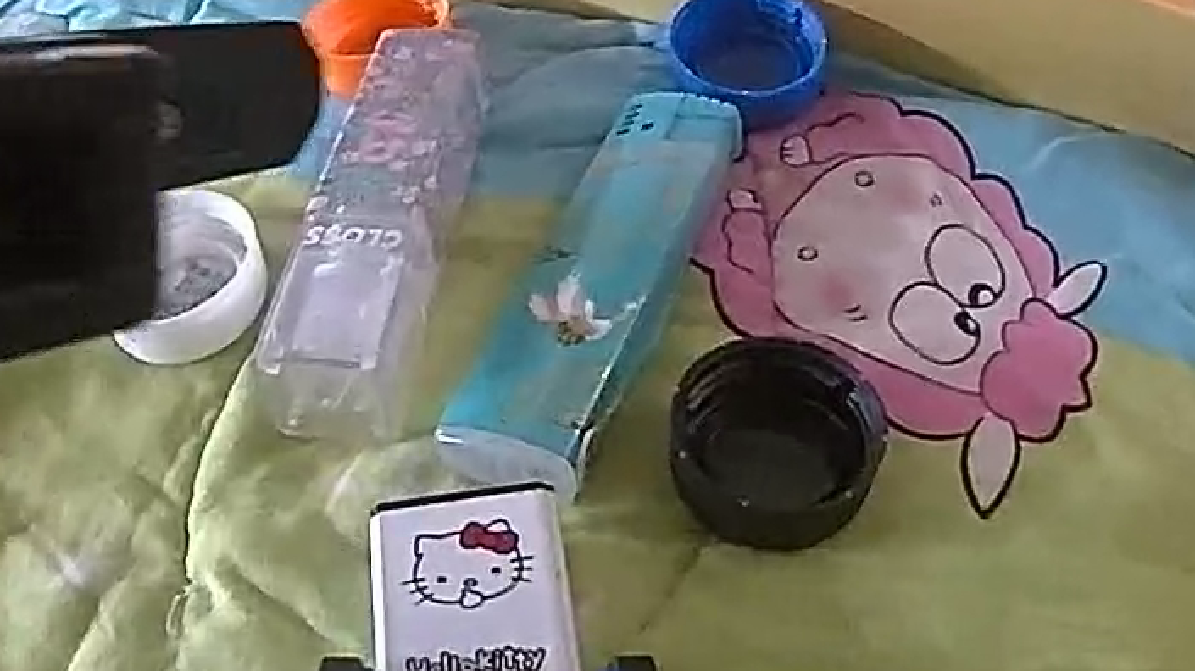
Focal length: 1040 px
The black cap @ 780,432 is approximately 3 centimetres in width.
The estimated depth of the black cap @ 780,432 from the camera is 15 centimetres.
